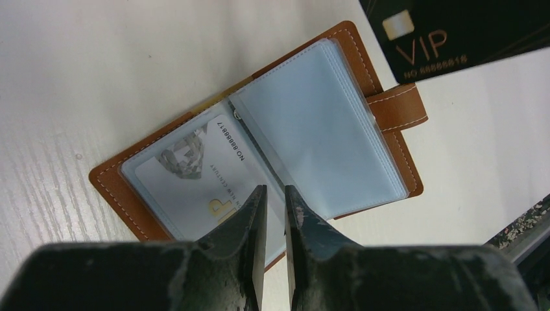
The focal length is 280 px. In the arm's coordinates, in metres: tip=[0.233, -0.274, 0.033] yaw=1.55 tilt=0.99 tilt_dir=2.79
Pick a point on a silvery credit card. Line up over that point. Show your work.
Silvery credit card: pixel (189, 175)
Where the gripper would land: (258, 187)
Gap right in the image ≈ -0.042 m
Gap up in the image ≈ 0.009 m
Image right, in the arm's axes = (cos(yaw), sin(yaw)) = (cos(1.55), sin(1.55)) = (0.021, 1.000)
Image up, in the arm's axes = (-sin(yaw), cos(yaw)) = (-1.000, 0.021)
Move = gap right × image right + gap up × image up = -0.042 × (0.021, 1.000) + 0.009 × (-1.000, 0.021) = (-0.010, -0.042) m
Goal = tip + move = (0.233, -0.274) + (-0.010, -0.042) = (0.223, -0.316) m
Length of the move = √((-0.010)² + (-0.042)²) = 0.043 m
Lined up before moving (within 0.02 m)? 0.043 ≥ 0.02, so no
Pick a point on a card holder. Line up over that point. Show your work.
Card holder: pixel (363, 54)
Where the gripper would land: (258, 187)
Gap right in the image ≈ 0.028 m
Gap up in the image ≈ 0.066 m
Image right, in the arm's axes = (cos(yaw), sin(yaw)) = (cos(1.55), sin(1.55)) = (0.021, 1.000)
Image up, in the arm's axes = (-sin(yaw), cos(yaw)) = (-1.000, 0.021)
Move = gap right × image right + gap up × image up = 0.028 × (0.021, 1.000) + 0.066 × (-1.000, 0.021) = (-0.065, 0.029) m
Goal = tip + move = (0.233, -0.274) + (-0.065, 0.029) = (0.168, -0.245) m
Length of the move = √((-0.065)² + 0.029²) = 0.071 m
Lined up before moving (within 0.02 m)? 0.071 ≥ 0.02, so no
